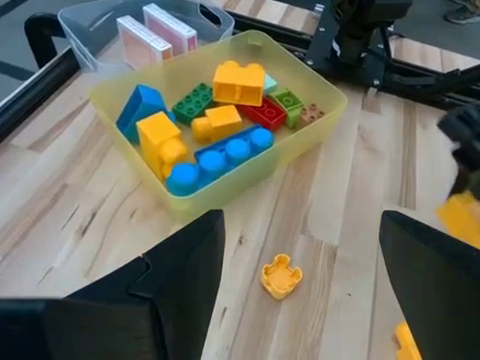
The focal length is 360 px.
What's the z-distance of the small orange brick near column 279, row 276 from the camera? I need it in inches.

13.8 inches from the camera.

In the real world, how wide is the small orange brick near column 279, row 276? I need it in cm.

Best guess: 3.5 centimetres.

